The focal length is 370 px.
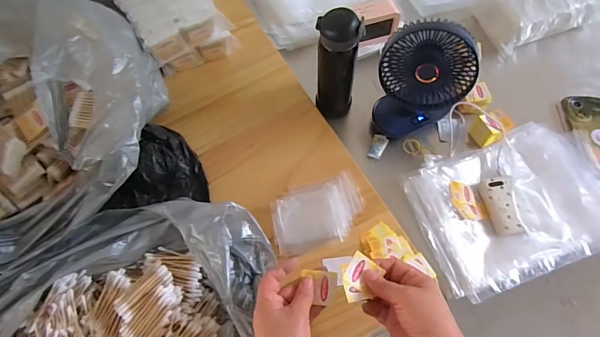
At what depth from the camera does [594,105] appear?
2.236 ft

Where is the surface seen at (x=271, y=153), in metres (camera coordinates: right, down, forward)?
(-0.050, -0.027, 0.655)

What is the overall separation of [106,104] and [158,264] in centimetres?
22.6

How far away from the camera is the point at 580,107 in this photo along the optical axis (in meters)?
0.686

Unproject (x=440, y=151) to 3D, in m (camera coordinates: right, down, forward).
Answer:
(0.279, -0.035, 0.739)

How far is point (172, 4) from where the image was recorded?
1.953 ft

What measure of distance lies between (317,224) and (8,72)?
0.528 meters

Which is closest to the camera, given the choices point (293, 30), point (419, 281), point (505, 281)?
point (419, 281)

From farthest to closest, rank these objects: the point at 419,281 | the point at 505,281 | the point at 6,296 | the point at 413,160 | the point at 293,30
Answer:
the point at 293,30
the point at 413,160
the point at 505,281
the point at 6,296
the point at 419,281

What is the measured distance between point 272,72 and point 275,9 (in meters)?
0.154

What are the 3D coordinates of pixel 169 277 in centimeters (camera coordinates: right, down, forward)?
(-16.8, 13.9, 48.8)

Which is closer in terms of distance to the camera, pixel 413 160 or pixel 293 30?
pixel 413 160

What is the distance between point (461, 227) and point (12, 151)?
676 millimetres

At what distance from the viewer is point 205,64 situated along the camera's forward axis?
28.64 inches

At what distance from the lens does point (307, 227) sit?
1.842 ft

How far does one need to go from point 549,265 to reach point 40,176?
0.783 m

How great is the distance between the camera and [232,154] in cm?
65.3

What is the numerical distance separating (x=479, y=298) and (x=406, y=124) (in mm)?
306

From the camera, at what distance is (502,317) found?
95.5cm

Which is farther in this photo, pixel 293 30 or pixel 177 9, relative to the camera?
pixel 293 30

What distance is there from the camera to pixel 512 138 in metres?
0.668

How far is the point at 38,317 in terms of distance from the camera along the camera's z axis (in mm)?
483

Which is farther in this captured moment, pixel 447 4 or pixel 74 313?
pixel 447 4
